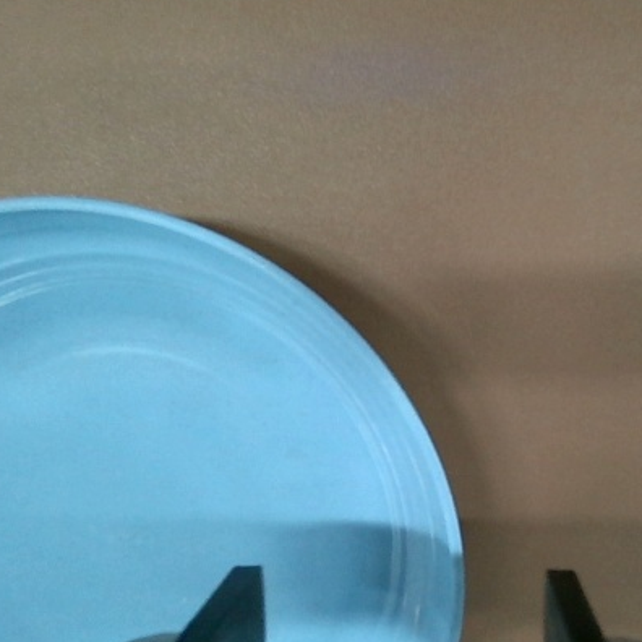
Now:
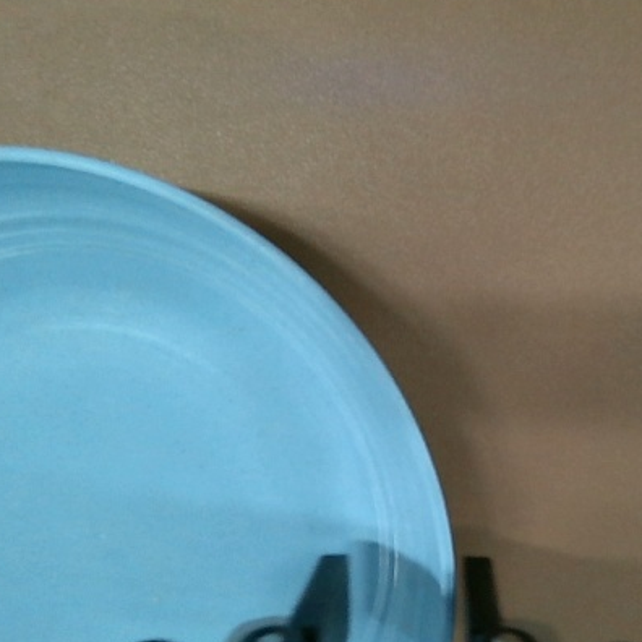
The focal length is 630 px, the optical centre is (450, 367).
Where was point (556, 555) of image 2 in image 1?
[491, 483]
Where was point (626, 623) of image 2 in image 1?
[563, 537]
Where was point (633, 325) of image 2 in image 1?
[527, 264]
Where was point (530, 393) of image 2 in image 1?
[445, 337]
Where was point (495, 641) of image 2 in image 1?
on the gripper
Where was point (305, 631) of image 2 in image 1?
on the gripper
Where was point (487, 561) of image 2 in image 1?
on the gripper
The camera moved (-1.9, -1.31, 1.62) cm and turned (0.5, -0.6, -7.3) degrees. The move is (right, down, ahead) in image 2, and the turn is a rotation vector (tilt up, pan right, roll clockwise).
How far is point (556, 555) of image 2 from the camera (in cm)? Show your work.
In image 1: (491, 483)
Lens distortion: small
With the camera's turn undone = (491, 483) rotated by (-0.5, 0.6, 7.3) degrees = (482, 493)
Disparity in x = 482 − 556 = -74 px
Pixels from centre = 482 − 450 = 32 px
Depth = (focal length × move right − pixels from centre × move ahead) ÷ disparity = (630 × (-1.9) − 32 × 1.62) ÷ (-74) = (-1197 − 51.84) ÷ (-74) = -1248.84 ÷ (-74) = 16.9 cm
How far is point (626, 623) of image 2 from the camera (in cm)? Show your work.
In image 1: (563, 537)
Lens distortion: small
With the camera's turn undone = (563, 537) rotated by (-0.5, 0.6, 7.3) degrees = (547, 557)
Disparity in x = 547 − 626 = -79 px
Pixels from centre = 547 − 450 = 97 px
Depth = (focal length × move right − pixels from centre × move ahead) ÷ disparity = (630 × (-1.9) − 97 × 1.62) ÷ (-79) = (-1197 − 157.14) ÷ (-79) = -1354.14 ÷ (-79) = 17.1 cm
